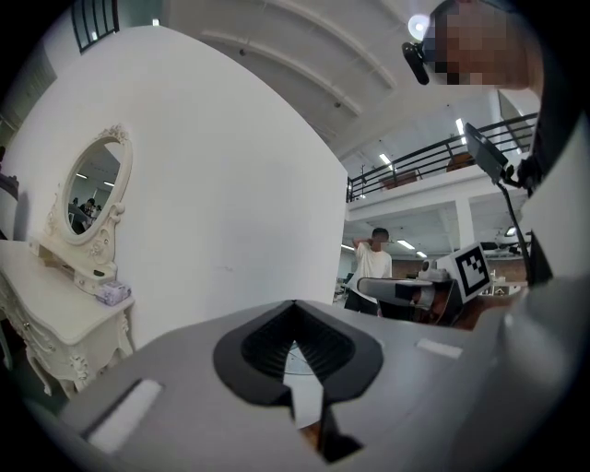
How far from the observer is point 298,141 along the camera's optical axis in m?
0.96

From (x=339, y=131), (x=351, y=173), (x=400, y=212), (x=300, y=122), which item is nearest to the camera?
(x=300, y=122)

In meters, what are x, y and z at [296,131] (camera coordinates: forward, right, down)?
(0.964, 0.018, -0.837)

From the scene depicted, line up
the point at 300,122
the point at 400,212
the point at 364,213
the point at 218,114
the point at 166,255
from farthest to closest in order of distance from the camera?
the point at 364,213
the point at 400,212
the point at 300,122
the point at 218,114
the point at 166,255

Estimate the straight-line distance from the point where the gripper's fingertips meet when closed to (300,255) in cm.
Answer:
78.8

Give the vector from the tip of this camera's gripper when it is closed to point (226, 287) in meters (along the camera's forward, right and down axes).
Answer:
(0.547, -0.359, 0.214)

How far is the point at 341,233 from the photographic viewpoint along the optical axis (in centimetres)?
110.1

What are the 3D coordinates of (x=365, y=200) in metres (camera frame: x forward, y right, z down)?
(2.999, 1.669, -0.825)

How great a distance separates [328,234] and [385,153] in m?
6.42

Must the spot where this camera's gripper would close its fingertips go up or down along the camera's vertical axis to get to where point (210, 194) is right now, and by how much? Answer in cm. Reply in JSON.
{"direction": "up", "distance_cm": 27.2}

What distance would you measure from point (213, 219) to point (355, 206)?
3297 millimetres

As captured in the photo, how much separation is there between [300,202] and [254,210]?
1.039ft

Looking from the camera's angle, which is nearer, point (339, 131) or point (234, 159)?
point (234, 159)

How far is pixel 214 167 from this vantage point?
66.4 cm

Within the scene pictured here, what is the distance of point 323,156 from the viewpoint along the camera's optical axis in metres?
1.08

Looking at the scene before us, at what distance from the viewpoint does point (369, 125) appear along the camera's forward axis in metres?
3.33

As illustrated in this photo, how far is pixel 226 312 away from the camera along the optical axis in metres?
0.64

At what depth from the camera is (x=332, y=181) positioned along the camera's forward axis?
1103 millimetres

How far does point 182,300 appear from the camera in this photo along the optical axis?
543 millimetres

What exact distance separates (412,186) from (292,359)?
10.122 ft

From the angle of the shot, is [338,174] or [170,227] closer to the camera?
[170,227]

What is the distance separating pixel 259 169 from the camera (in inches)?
31.34

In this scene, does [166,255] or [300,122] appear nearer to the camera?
[166,255]

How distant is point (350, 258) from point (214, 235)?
669.0cm

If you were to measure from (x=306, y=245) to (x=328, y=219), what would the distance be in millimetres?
286

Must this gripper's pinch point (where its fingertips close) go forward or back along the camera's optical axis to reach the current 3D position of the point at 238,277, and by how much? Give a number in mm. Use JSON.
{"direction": "forward", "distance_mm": 582}

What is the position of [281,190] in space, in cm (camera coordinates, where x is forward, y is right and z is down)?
(86.1, -7.9, -28.9)
